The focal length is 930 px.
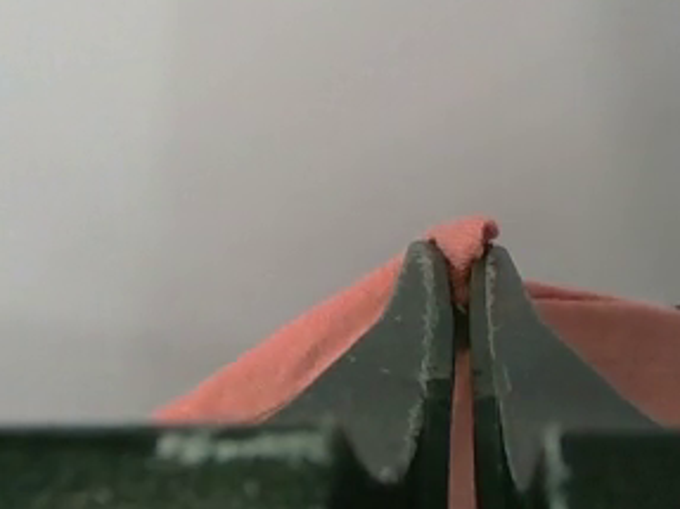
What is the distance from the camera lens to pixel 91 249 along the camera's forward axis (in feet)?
2.74

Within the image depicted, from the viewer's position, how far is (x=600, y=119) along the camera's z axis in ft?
2.41

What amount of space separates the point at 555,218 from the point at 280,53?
11.15 inches

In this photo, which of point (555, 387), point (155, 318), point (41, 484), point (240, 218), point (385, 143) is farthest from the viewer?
point (155, 318)

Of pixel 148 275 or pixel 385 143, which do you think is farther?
pixel 148 275

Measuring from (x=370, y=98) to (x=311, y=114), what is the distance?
49 millimetres

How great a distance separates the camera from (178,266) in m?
0.85

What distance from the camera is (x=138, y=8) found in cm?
68.2

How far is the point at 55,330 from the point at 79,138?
220 millimetres

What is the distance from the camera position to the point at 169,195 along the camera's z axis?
0.80m

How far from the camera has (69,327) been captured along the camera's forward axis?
0.90 meters

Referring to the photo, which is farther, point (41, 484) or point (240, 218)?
point (240, 218)

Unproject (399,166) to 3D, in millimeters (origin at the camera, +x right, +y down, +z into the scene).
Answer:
(50, -73, 770)

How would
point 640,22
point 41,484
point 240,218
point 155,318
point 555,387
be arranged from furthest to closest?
1. point 155,318
2. point 240,218
3. point 640,22
4. point 555,387
5. point 41,484

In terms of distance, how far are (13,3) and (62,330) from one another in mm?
330

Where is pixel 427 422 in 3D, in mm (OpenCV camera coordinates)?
(8, 14, 82)

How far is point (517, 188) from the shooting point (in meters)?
0.78

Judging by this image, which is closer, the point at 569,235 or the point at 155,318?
the point at 569,235

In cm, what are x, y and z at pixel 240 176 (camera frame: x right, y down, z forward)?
(-8.0, -6.6, 78.0)

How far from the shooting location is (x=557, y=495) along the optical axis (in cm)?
3.4

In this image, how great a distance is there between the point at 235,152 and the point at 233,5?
0.430ft

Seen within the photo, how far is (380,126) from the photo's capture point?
0.74 metres

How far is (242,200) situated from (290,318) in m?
0.14
